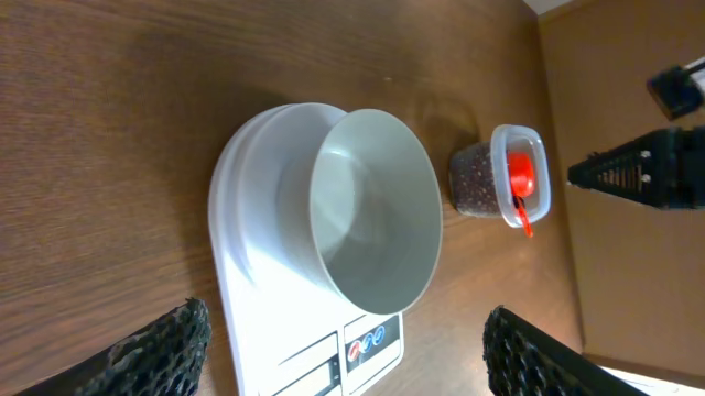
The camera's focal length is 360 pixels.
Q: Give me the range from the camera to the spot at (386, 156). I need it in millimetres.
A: The camera is 250 mm from the spot at (386, 156).
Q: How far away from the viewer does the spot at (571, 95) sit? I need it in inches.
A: Around 31.6 in.
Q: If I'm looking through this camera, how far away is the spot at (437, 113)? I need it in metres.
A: That's 0.439 m.
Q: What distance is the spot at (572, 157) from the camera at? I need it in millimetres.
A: Maybe 815 mm.
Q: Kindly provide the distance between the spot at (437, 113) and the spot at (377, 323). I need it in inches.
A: Just about 10.6 in.
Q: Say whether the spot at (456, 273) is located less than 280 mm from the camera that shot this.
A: no
